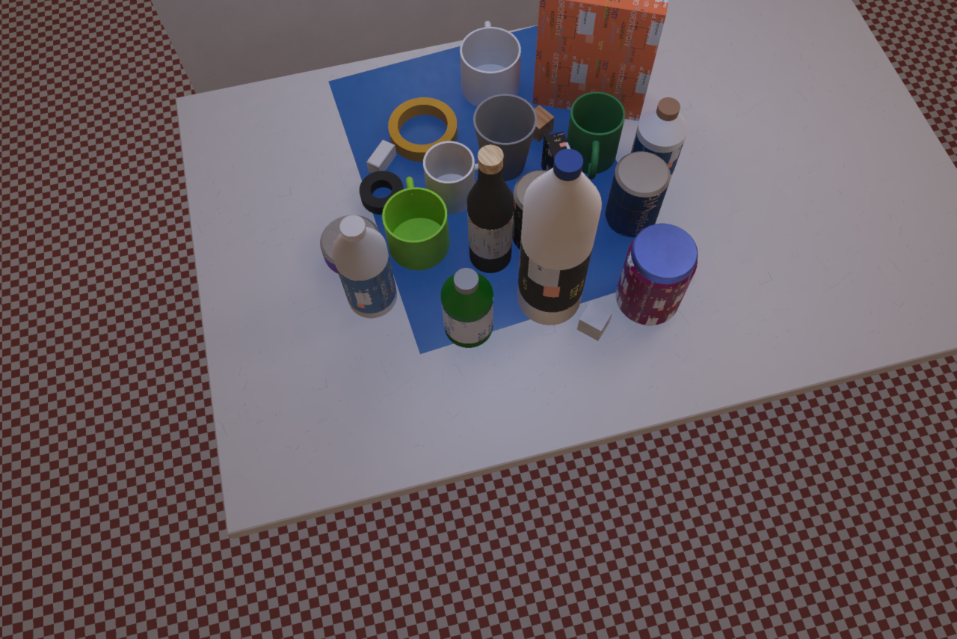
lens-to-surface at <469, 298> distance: 0.99 metres
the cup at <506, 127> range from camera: 1.19 metres
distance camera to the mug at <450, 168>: 1.20 metres
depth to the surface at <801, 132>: 1.24 metres
